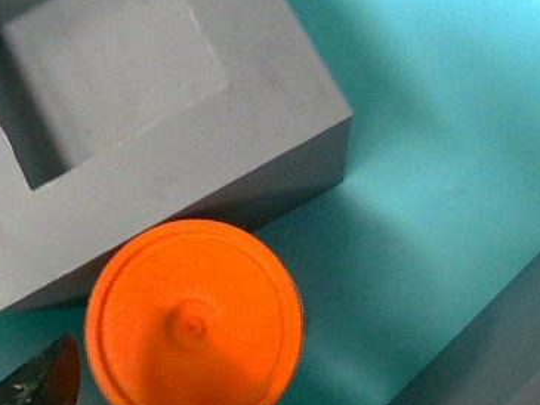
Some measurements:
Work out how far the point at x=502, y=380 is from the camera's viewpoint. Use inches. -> around 4.9 inches
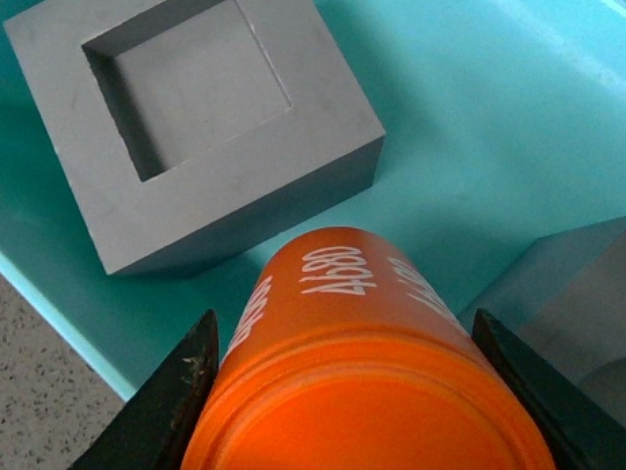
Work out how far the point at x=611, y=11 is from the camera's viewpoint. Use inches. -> around 9.2 inches
